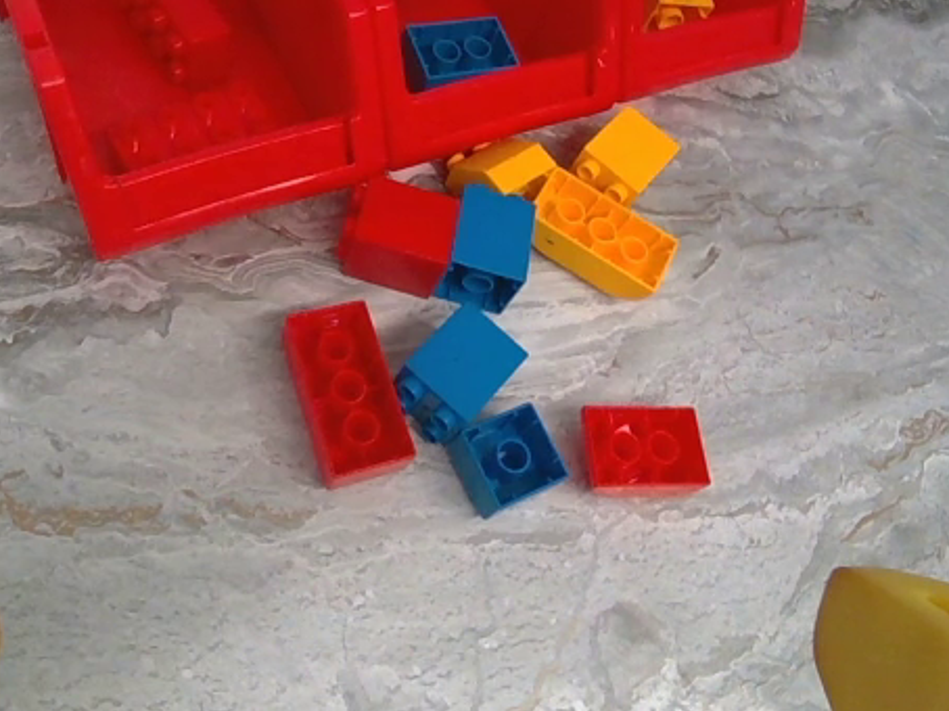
### Suppose a bug flipped the camera feed horizontally. Would the orange-yellow brick near <586, 231> then show up to the left or right of the red lego near <335, 360>?
Left.

### Pulling a string tight with the red lego near <335, 360> as the anchor and the orange-yellow brick near <586, 231> as the far end, which way does it stretch in the image, right or left?
Right.

